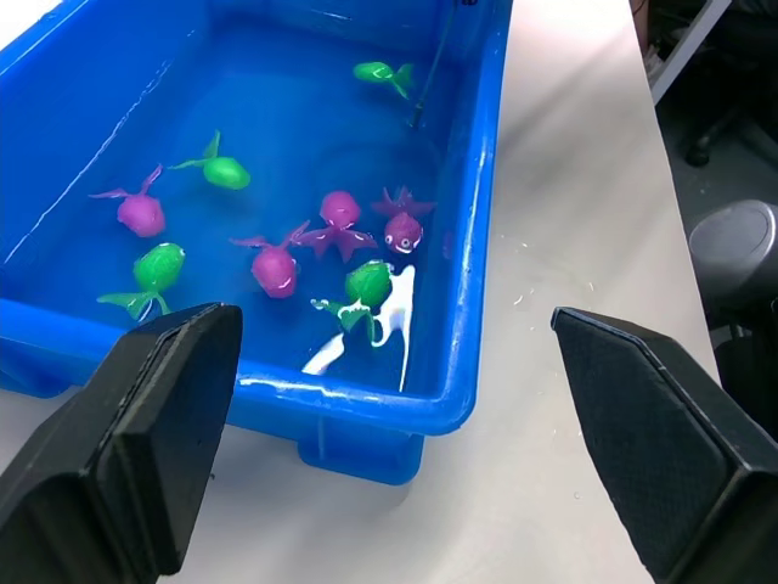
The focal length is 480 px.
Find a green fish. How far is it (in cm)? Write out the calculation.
Position in the image: (158, 270)
Opposite edges: (127, 311), (184, 256)
Span in pixels = √((184 - 127)² + (311 - 256)²) = 79 px
Real span ≈ 3.1 cm
Depth = focal length × real span / span in pixels = 480 × 3.1 / 79 = 18.8 cm
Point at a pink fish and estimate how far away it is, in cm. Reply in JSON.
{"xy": [139, 212], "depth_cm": 20.4}
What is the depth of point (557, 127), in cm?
32.3
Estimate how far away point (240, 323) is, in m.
0.098
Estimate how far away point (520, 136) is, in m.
0.309
